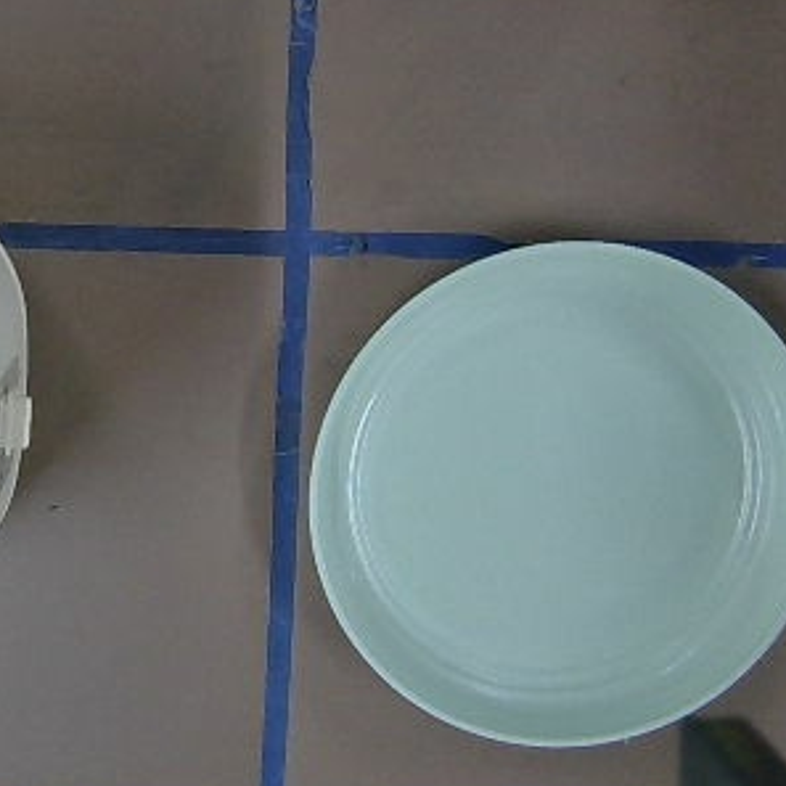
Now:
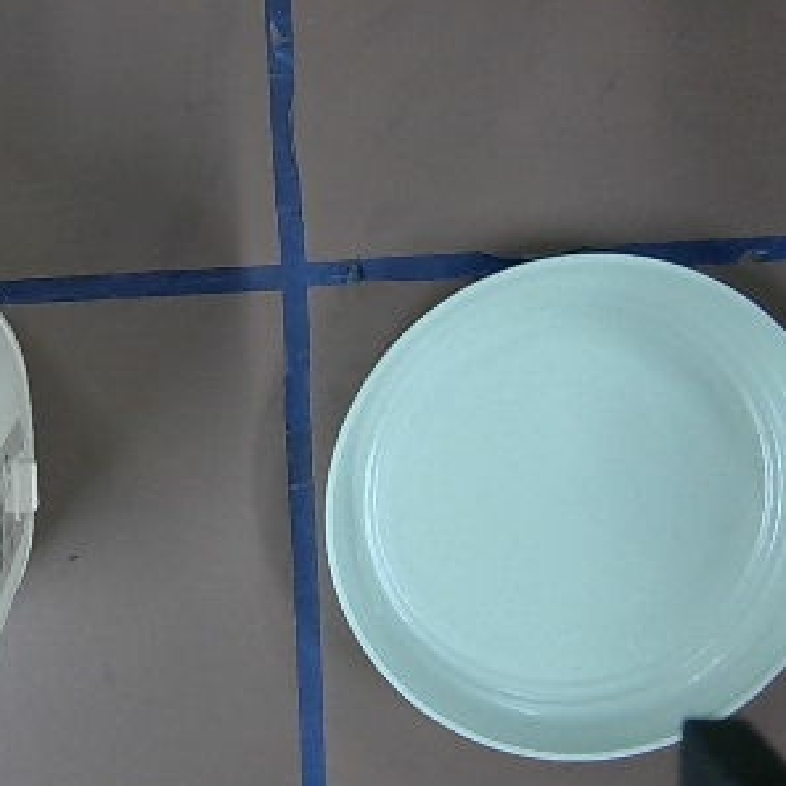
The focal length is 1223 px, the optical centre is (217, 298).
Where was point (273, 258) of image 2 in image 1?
[279, 223]
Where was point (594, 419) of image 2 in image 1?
[581, 409]
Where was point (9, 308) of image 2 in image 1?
[13, 250]
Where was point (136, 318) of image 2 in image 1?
[137, 273]
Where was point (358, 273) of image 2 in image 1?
[361, 246]
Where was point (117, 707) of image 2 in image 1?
[85, 663]
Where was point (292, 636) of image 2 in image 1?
[265, 604]
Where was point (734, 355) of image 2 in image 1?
[724, 356]
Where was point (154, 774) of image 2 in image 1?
[116, 732]
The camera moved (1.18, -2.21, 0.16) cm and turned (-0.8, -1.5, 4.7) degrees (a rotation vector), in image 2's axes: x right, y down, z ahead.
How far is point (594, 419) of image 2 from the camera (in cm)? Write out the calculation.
Same point in image 1: (581, 409)
Lens distortion: small
Without the rotation = (581, 409) rotated by (0.8, 1.5, -4.7) degrees = (623, 361)
Parallax in y = 361 - 419 = -58 px
Pixels from centre = 361 - 298 = 63 px
Depth = (focal length * move down - pixels from centre * move ahead) / parallax = (1223 * (-2.21) - 63 * 0.16) / (-58) = (-2702.83 - 10.08) / (-58) = -2712.91 / (-58) = 46.8 cm
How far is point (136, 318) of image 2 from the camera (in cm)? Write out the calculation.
Same point in image 1: (137, 273)
Lens distortion: small
Without the rotation = (137, 273) rotated by (0.8, 1.5, -4.7) degrees = (167, 261)
Parallax in y = 261 - 318 = -57 px
Pixels from centre = 261 - 298 = -37 px
Depth = (focal length * move down - pixels from centre * move ahead) / parallax = (1223 * (-2.21) - (-37) * 0.16) / (-57) = (-2702.83 - (-5.92)) / (-57) = -2696.91 / (-57) = 47.3 cm
